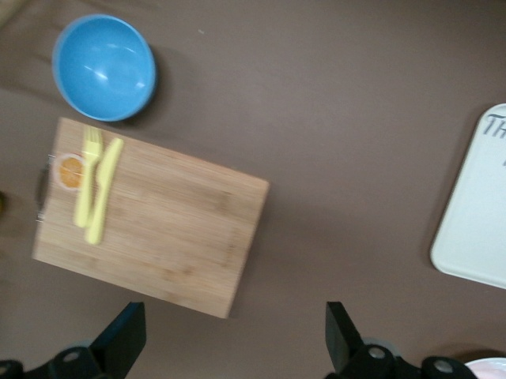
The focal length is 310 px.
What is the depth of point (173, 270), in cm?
49.0
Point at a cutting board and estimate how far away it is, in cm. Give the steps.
Location: (183, 212)
Edge pixels: (48, 187), (247, 250)
Span in pixels = √((247 - 48)² + (250 - 187)²) = 209 px
Real span ≈ 32.8 cm
Distance = focal length × real span / span in pixels = 310 × 32.8 / 209 = 48.7 cm
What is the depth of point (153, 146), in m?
0.460
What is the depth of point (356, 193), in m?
0.473
